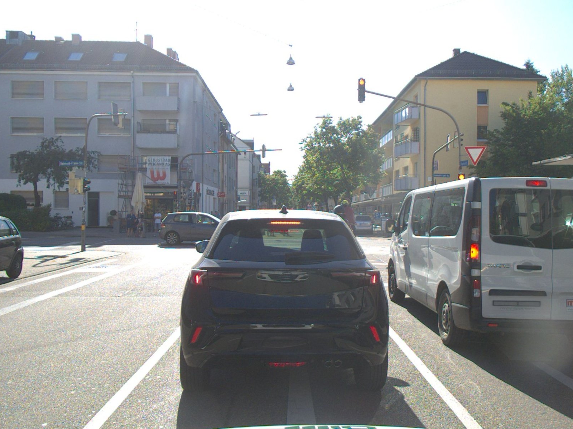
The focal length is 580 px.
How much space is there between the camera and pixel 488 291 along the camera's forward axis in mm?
6150

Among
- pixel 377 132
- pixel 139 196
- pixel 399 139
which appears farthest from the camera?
pixel 377 132

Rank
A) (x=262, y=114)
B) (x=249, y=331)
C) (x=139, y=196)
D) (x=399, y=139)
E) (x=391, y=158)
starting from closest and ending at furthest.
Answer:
1. (x=249, y=331)
2. (x=139, y=196)
3. (x=262, y=114)
4. (x=399, y=139)
5. (x=391, y=158)

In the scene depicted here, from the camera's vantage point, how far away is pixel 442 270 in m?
7.25

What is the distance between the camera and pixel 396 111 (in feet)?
191

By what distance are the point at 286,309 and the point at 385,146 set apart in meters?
63.9

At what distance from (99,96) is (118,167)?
18.6ft

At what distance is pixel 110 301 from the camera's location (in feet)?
33.2

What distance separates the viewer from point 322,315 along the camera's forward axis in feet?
14.5

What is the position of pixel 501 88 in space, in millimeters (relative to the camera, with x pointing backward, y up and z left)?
(-46823, 9841, -17591)

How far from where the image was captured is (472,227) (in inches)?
248

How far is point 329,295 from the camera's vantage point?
14.9 feet

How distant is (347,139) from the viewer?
5726 centimetres

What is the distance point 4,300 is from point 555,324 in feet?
29.6

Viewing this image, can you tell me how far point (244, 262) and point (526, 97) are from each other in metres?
47.6

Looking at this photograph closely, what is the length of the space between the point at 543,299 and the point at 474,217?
1112mm

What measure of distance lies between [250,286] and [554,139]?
3778 centimetres

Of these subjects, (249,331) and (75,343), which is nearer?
(249,331)

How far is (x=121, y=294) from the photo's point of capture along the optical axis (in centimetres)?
1101

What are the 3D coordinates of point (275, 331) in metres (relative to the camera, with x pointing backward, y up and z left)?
(-4.43, -0.86, 0.09)

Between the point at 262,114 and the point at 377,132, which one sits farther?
the point at 377,132

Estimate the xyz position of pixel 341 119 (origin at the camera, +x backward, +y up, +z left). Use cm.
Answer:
(-5750, 908, -545)
